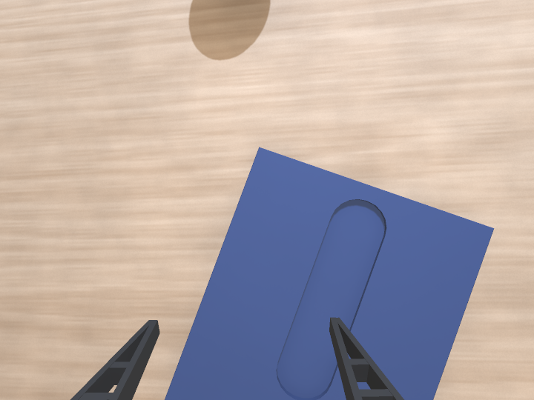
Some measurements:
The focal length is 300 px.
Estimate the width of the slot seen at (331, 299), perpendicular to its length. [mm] Approx. 35 millimetres.
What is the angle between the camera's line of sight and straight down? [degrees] Approx. 7 degrees.
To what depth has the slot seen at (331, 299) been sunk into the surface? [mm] Approx. 4 millimetres.
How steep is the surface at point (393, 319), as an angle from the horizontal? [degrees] Approx. 0 degrees.
